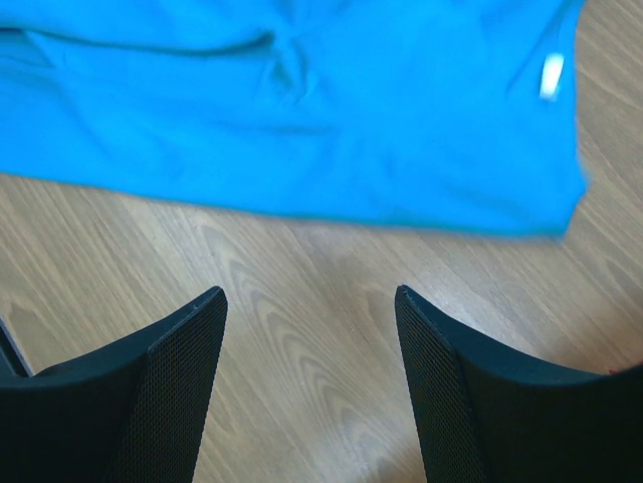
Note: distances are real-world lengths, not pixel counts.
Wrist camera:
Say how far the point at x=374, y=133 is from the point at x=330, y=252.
9.4 cm
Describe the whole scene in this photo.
A bright blue piece of fabric, which looks like a garment, lies spread over a brown wood-grain surface, with a small white patch near its right side. Two black gripper fingers reach in from the bottom left and bottom right. A bit of something red shows at the right edge.
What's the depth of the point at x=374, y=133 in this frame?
29.3 cm
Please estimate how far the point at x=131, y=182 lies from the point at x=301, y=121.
14.8 cm
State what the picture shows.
The picture shows a bright blue cloth on a wood-grain surface, seen past two black gripper fingers.
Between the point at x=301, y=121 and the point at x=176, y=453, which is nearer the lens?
the point at x=176, y=453
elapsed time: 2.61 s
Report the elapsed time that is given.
2.61 s
